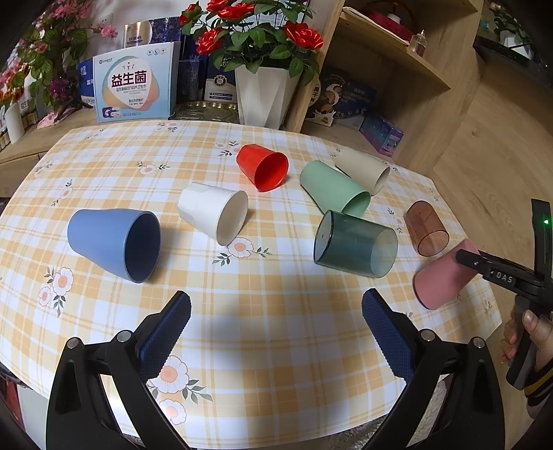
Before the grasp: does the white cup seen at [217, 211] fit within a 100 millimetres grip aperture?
Yes
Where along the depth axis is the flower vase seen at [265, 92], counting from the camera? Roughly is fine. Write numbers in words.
Four hundred eighteen millimetres
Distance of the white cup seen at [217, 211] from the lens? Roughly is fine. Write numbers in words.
Two hundred one millimetres
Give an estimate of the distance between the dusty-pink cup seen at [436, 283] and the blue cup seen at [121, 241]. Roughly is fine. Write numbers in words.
Three hundred sixty-one millimetres
